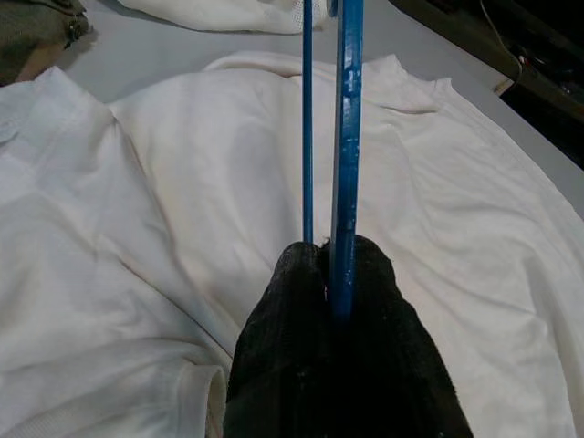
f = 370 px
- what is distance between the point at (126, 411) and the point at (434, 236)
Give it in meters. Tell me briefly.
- Approximately 0.220 metres.
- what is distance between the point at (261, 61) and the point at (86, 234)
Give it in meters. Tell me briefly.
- Approximately 0.207 metres.
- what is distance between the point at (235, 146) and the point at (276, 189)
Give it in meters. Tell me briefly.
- Approximately 0.034 metres.
